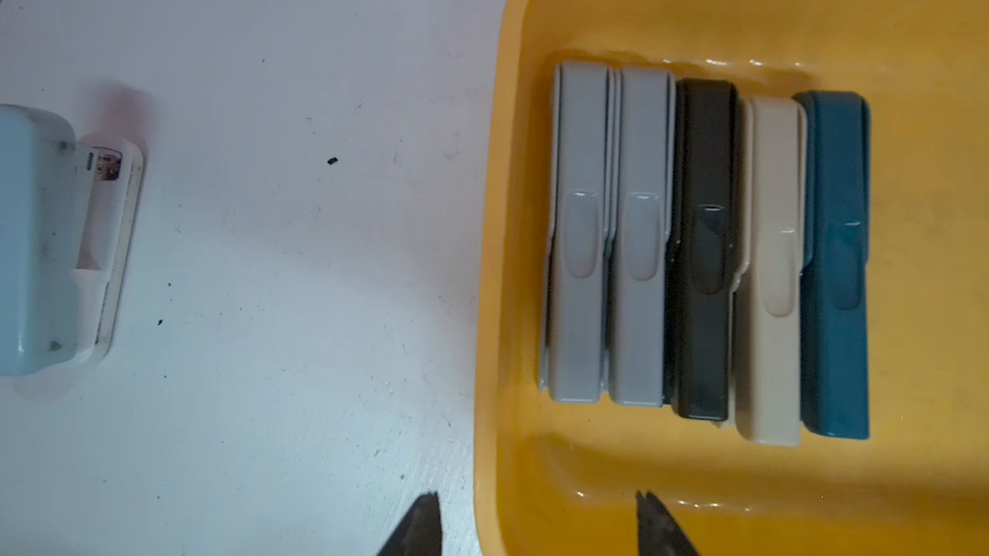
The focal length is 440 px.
How far are the pincers' tips from the yellow plastic tray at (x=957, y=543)? No need to be exact. Write numbers in words.
Two hundred thirty-one millimetres.
